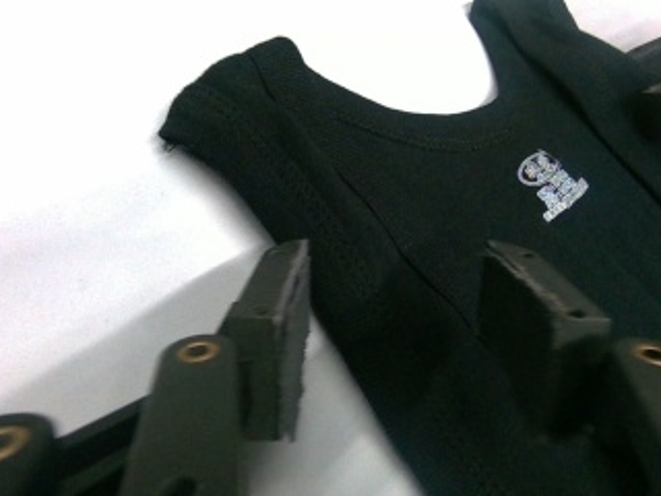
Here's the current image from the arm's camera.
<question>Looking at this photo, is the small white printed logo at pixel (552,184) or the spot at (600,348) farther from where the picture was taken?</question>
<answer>the small white printed logo at pixel (552,184)</answer>
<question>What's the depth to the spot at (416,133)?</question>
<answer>~0.152 m</answer>
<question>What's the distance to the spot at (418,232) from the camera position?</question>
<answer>~0.132 m</answer>
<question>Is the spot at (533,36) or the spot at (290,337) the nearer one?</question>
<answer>the spot at (290,337)</answer>
